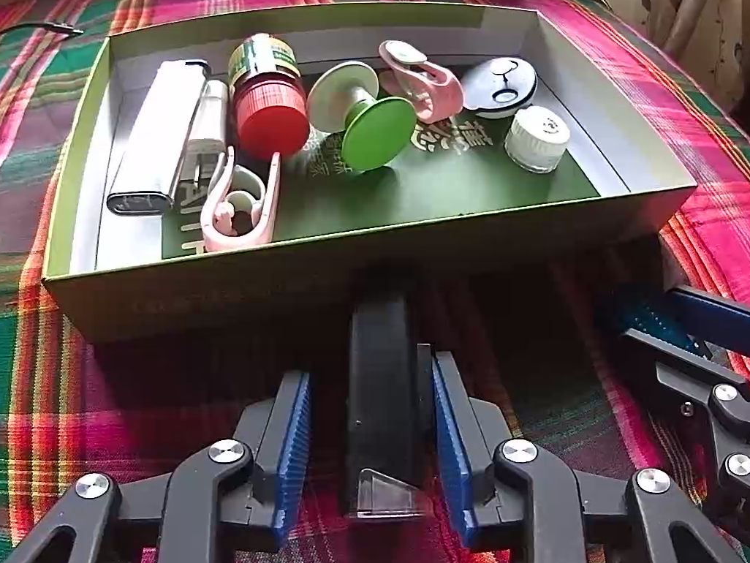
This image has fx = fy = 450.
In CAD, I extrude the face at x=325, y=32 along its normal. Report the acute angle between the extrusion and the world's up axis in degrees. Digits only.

79

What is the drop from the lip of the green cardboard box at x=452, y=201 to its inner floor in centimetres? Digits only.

3.5

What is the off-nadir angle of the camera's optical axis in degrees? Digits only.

34

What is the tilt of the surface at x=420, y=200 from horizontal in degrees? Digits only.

1

